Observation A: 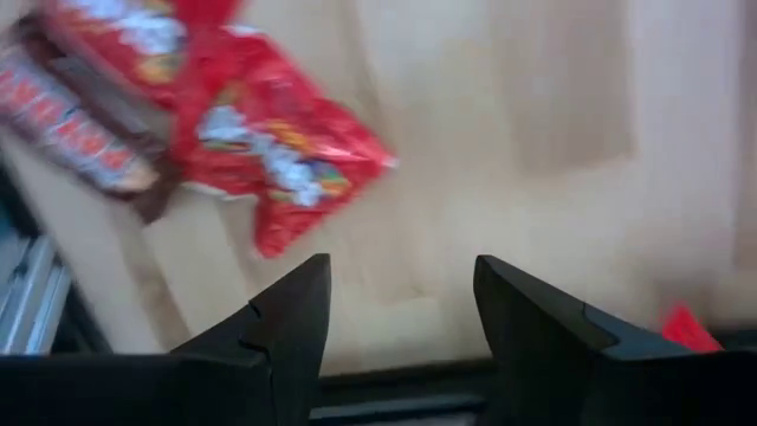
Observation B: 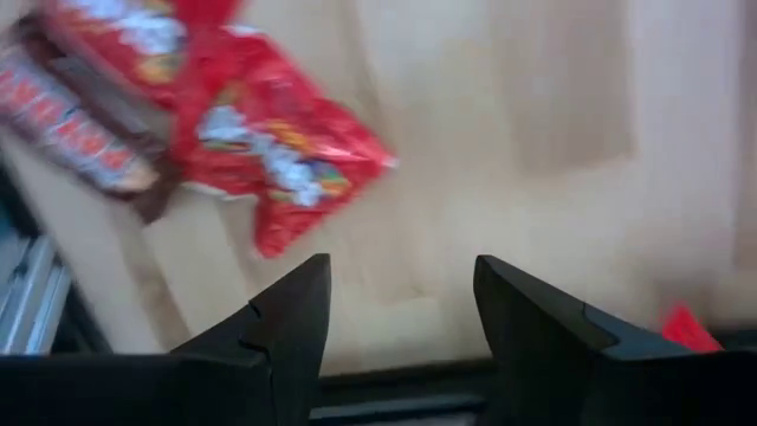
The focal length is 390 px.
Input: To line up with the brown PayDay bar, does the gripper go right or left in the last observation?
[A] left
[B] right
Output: [A] left
